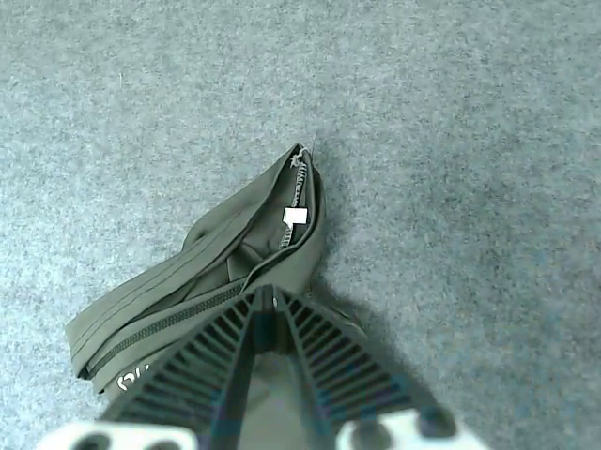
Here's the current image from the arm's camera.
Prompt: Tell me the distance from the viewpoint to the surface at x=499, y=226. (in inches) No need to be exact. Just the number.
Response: 12

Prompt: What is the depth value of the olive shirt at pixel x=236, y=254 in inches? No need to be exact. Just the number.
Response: 12

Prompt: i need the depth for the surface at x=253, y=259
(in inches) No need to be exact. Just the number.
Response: 12

